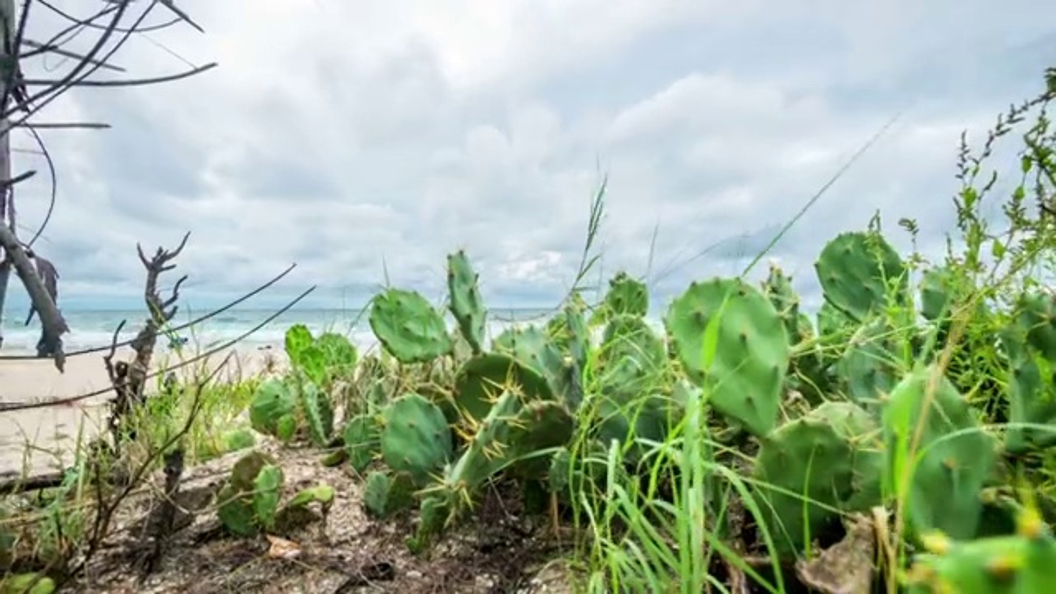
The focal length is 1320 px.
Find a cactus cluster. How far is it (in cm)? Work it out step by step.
Location: (261, 497)
Edge pixels: (216, 500), (332, 490)
Apparent span = √((332 − 216)² + (500 − 490)²) = 116 px
Actual span ≈ 26.9 cm
Depth = focal length × actual span ÷ apparent span = 1320 × 26.9 ÷ 116 = 306.1 cm
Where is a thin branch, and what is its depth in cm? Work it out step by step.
Location: (126, 83)
Edge pixels: (25, 84), (218, 65)
Apparent span = √((218 − 25)² + (84 − 65)²) = 194 px
Actual span ≈ 38.1 cm
Depth = focal length × actual span ÷ apparent span = 1320 × 38.1 ÷ 194 = 259.2 cm
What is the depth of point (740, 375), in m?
2.451
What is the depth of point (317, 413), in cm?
383.6
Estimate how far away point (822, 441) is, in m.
2.342
